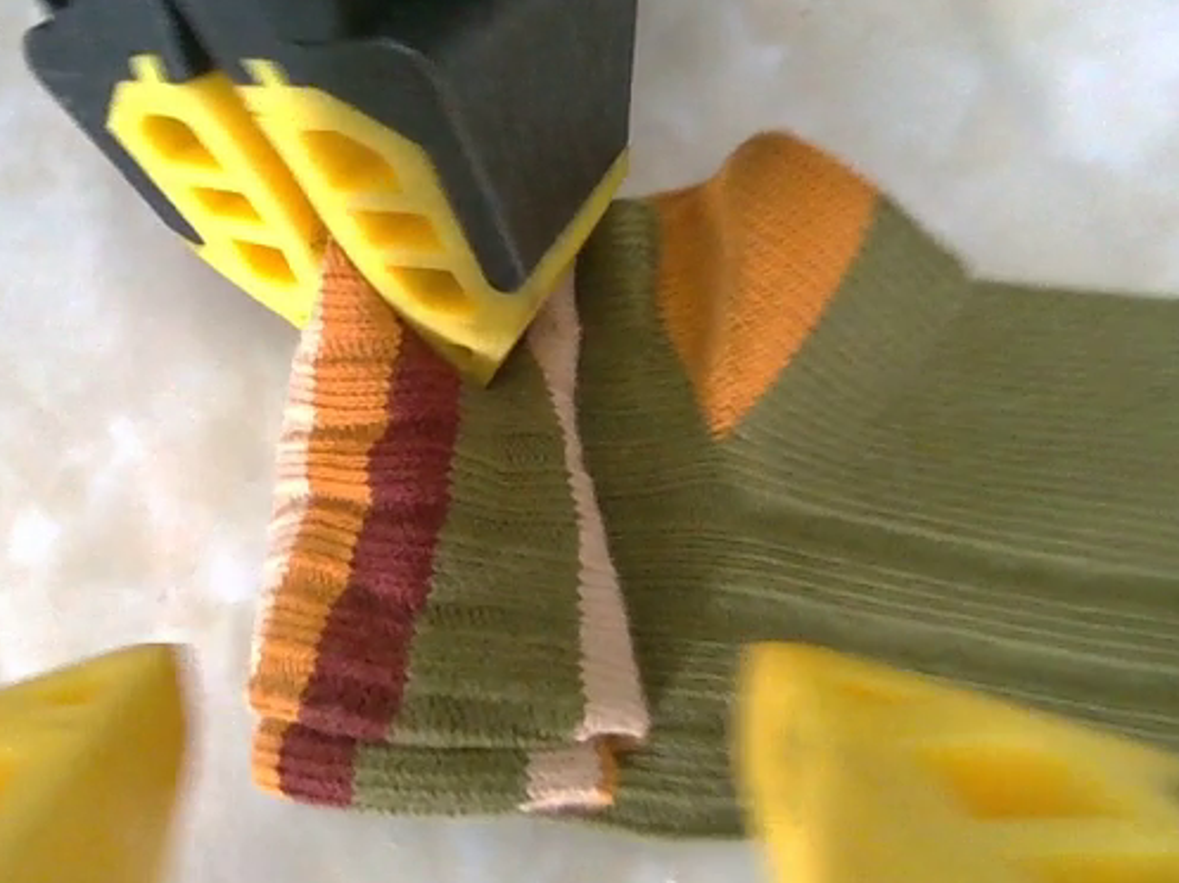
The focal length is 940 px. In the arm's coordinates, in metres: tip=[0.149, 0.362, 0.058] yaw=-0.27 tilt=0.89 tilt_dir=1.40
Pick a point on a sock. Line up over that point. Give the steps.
Sock: at (447, 656)
Spot straight below the gripper: (484, 704)
Gap right in the image ≈ -0.004 m
Gap up in the image ≈ 0.005 m
Image right, in the arm's axes = (cos(yaw), sin(yaw)) = (cos(-0.27), sin(-0.27)) = (0.964, -0.267)
Image up, in the arm's axes = (-sin(yaw), cos(yaw)) = (0.267, 0.964)
Move = gap right · image right + gap up · image up = -0.004 · (0.964, -0.267) + 0.005 · (0.267, 0.964) = (-0.003, 0.006) m
Goal = tip + move = (0.149, 0.362) + (-0.003, 0.006) = (0.146, 0.368) m
Distance to move = √((-0.003)² + 0.006²) = 0.007 m
Lined up to begin with (within 0.02 m)? 0.007 < 0.02, so yes
